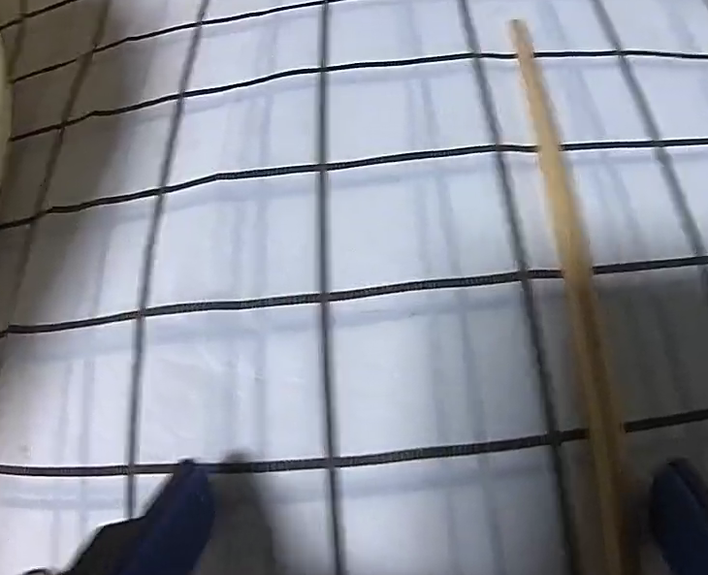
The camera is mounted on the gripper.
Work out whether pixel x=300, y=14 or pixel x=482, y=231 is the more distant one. pixel x=300, y=14
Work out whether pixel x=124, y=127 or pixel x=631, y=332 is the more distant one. pixel x=124, y=127
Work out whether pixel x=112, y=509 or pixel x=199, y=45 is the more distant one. pixel x=199, y=45
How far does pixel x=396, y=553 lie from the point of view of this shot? 4.4in
